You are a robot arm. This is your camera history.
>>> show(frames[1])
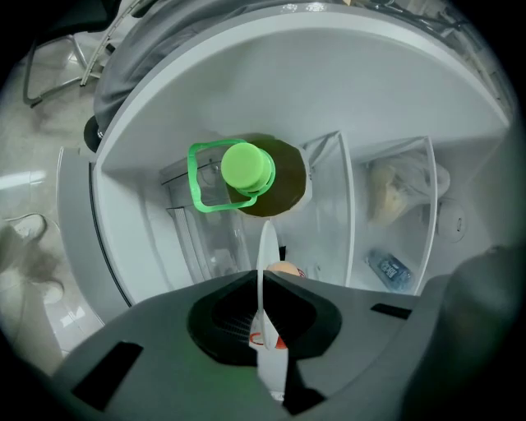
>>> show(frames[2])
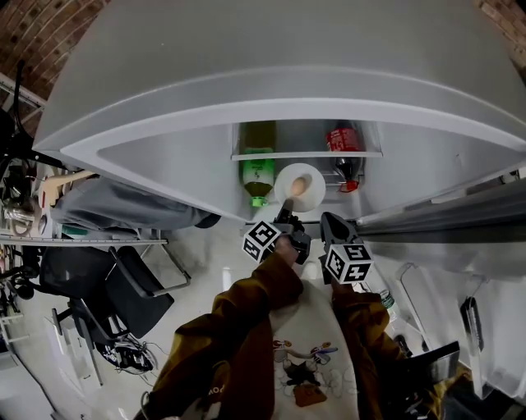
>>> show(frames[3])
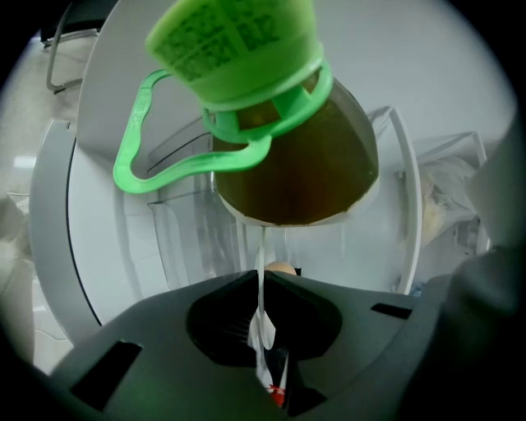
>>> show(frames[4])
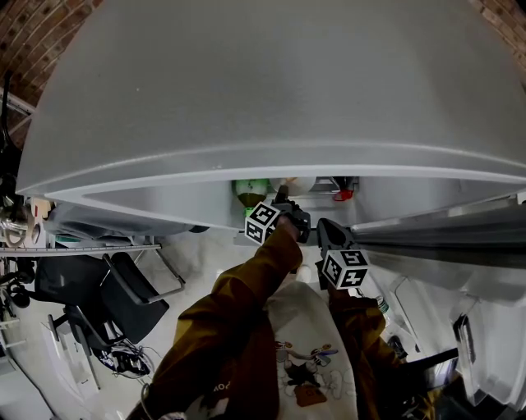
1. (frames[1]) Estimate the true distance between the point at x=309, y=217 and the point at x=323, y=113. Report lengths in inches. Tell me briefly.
Roughly 15.0 inches.
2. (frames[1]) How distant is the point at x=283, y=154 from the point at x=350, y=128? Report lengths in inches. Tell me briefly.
roughly 4.6 inches
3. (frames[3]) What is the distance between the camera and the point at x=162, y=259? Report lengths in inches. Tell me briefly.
Approximately 6.4 inches.
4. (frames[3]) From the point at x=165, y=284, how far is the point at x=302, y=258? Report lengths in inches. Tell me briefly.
That's roughly 14.3 inches.
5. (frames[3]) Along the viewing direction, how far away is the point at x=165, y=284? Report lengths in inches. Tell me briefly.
Estimated at 6.2 inches.
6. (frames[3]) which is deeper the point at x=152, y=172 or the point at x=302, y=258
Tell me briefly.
The point at x=302, y=258 is farther.
